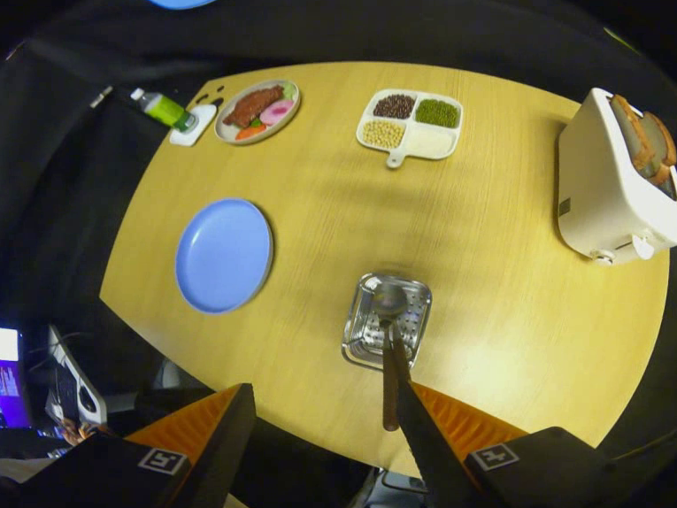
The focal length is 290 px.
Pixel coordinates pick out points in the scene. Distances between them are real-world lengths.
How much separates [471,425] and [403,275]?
281mm

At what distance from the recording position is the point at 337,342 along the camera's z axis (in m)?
0.364

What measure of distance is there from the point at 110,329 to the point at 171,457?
131.8 cm

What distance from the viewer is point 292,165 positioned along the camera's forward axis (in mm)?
469

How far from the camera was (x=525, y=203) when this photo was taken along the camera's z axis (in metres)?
0.337

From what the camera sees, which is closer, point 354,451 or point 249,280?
point 354,451

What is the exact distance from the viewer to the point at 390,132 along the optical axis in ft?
1.364

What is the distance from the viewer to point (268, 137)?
50.8cm

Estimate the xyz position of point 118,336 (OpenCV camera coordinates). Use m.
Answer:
(-0.990, 0.399, 0.975)

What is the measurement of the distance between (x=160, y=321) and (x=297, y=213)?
360mm

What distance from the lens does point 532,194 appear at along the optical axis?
0.337 meters

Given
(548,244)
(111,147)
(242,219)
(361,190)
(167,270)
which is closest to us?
(548,244)

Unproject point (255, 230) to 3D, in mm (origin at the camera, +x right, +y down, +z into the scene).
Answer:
(-130, -44, 444)

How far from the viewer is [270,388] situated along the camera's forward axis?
376 millimetres

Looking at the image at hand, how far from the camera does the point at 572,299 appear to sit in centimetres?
28.3

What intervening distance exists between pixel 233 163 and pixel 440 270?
0.436m

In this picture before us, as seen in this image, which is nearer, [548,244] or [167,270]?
[548,244]
